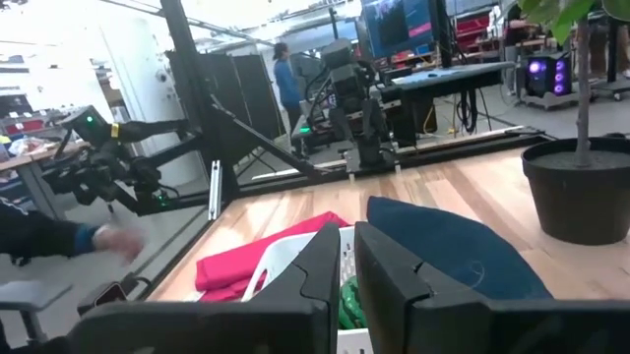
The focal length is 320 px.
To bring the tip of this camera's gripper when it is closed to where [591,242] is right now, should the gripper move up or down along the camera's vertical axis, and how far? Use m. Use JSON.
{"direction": "down", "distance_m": 0.054}

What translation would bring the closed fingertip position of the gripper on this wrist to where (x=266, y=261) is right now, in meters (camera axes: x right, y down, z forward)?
(-0.059, 0.063, 0.207)

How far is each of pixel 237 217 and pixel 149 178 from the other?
0.290 m

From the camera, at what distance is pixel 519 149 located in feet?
2.246

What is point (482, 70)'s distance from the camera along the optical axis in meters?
1.123

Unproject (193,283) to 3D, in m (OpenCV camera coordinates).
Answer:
(-0.184, 0.159, 0.480)

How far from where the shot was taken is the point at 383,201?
1.166 feet

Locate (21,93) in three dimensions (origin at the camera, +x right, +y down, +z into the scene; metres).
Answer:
(-2.776, -0.800, 2.984)

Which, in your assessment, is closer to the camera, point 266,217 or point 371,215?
point 371,215

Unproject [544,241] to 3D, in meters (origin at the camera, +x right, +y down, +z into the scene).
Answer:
(0.276, 0.076, 0.381)

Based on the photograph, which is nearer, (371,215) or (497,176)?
(371,215)

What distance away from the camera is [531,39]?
147.15 inches

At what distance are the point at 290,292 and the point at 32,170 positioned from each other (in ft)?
11.463

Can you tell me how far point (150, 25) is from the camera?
3464 mm

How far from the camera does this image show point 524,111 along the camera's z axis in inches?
144.17

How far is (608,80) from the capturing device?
3568 millimetres

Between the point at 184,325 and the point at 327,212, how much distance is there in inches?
20.86

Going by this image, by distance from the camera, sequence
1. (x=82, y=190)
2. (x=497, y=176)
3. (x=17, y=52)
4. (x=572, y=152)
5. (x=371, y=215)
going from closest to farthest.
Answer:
(x=371, y=215), (x=572, y=152), (x=497, y=176), (x=82, y=190), (x=17, y=52)

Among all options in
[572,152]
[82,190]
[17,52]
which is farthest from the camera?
[17,52]

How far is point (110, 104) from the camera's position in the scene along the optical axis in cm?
346.2

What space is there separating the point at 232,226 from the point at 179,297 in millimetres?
214

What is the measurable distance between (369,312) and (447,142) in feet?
2.586

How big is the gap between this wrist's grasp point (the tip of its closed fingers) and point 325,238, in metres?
0.021

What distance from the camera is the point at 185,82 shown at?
71.2 cm

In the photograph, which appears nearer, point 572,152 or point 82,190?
point 572,152

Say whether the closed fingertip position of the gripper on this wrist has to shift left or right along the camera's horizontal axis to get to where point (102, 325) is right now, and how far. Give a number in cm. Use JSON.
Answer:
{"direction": "left", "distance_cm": 3.4}

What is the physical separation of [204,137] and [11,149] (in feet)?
9.274
